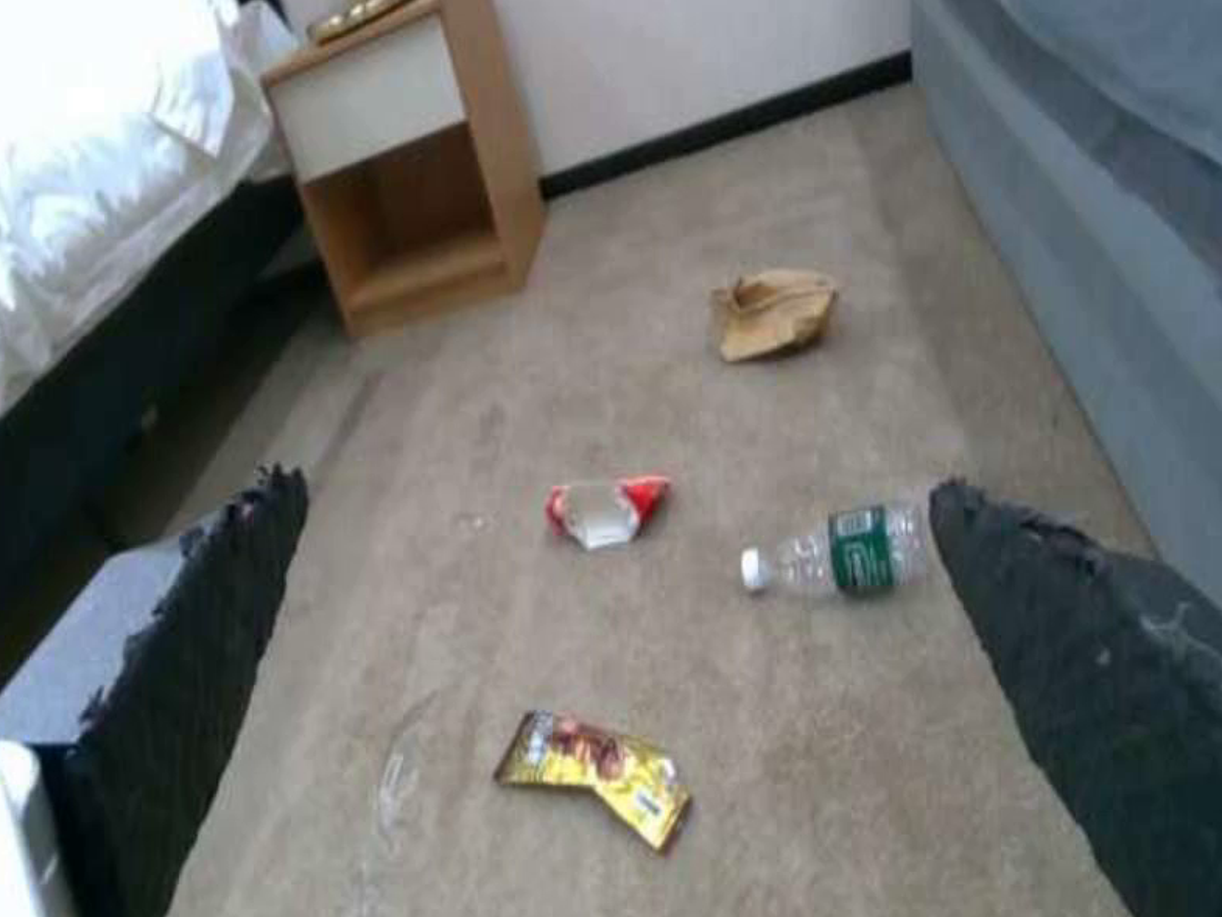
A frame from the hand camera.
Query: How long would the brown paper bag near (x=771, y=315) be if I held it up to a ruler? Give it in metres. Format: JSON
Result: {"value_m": 0.178}
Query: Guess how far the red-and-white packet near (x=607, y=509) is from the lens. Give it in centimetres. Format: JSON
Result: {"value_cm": 94.5}
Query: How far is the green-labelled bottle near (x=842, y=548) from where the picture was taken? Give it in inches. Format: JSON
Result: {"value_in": 29.1}
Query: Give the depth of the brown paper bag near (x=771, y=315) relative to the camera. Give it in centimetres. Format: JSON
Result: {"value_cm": 109.3}
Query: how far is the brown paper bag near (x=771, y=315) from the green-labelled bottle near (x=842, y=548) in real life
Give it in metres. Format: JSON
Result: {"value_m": 0.428}
